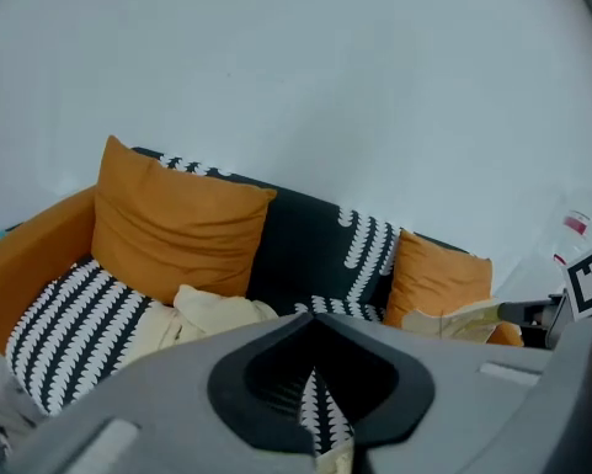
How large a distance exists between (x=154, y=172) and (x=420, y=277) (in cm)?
78.0

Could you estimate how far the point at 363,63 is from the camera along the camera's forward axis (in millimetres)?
361

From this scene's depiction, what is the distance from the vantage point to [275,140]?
0.498 m

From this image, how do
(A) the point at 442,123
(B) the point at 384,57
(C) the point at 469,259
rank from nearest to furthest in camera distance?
1. (B) the point at 384,57
2. (A) the point at 442,123
3. (C) the point at 469,259

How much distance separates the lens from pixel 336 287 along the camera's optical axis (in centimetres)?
62.4

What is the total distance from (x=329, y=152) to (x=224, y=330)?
0.517m

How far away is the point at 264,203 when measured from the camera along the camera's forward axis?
1.378 feet

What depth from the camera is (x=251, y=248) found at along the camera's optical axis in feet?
1.506

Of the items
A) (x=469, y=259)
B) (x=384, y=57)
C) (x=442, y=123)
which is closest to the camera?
(x=384, y=57)

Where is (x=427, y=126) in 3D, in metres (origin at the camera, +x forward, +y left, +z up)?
(0.430, -0.400, 0.338)

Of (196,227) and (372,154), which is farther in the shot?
(372,154)

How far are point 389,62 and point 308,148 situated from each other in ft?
1.144

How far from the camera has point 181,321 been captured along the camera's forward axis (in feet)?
1.053

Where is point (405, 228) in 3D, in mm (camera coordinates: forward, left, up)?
(615, -402, 28)

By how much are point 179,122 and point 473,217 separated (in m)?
1.140

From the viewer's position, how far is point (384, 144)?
478mm

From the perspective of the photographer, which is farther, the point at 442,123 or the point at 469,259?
the point at 469,259

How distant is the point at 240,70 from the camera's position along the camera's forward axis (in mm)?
395

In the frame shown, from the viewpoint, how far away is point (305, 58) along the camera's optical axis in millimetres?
370

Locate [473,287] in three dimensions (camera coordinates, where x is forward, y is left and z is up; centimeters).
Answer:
(48.7, -62.1, -19.4)

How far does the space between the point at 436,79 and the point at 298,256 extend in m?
0.701

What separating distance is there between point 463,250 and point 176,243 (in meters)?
1.054

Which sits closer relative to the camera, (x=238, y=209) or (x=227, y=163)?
(x=238, y=209)
